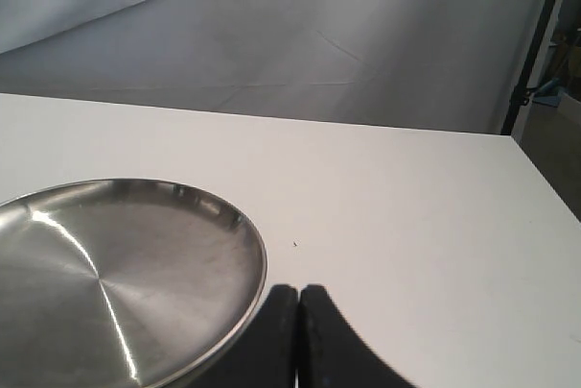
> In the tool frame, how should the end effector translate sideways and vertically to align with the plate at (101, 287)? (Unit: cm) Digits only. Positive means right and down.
(-14.2, 10.4)
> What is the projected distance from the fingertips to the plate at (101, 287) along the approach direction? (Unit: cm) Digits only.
21.4
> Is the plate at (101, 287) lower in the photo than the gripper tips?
no
